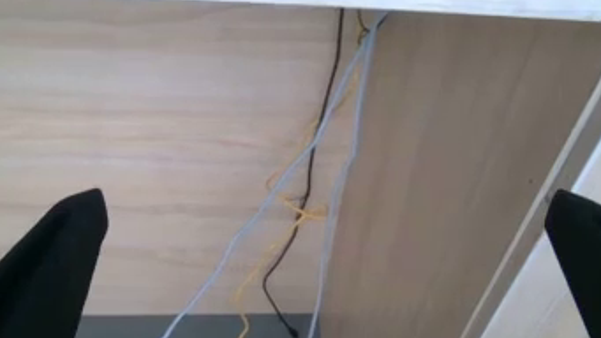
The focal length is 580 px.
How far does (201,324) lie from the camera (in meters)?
1.187

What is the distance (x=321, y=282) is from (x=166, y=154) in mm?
424

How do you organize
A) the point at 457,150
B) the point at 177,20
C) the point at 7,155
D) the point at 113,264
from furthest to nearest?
1. the point at 113,264
2. the point at 7,155
3. the point at 177,20
4. the point at 457,150

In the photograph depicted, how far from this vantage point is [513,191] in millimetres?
432

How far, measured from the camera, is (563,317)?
0.469 metres

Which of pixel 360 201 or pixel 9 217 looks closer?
pixel 360 201

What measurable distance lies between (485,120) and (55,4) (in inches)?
23.25

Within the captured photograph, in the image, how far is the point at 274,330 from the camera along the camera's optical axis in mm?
1193

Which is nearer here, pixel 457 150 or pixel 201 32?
pixel 457 150

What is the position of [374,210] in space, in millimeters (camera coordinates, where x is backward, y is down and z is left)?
(-804, 61, -102)

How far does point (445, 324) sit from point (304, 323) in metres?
0.701

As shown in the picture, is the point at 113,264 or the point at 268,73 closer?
the point at 268,73

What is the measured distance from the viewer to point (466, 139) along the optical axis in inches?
20.46

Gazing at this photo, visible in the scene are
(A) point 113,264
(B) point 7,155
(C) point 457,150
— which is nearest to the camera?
(C) point 457,150

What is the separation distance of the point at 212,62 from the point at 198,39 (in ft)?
0.127

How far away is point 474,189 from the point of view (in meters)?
0.497

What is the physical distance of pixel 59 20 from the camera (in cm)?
79.2

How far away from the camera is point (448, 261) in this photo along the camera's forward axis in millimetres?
545

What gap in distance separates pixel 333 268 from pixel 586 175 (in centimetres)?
75.0

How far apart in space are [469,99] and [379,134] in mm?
281

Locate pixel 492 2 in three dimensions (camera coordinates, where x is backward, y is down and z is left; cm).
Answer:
(-25.5, -6.9, -8.1)

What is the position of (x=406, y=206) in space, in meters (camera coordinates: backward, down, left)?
(-0.676, 0.047, -0.123)

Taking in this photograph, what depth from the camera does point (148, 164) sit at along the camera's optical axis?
95.7 cm
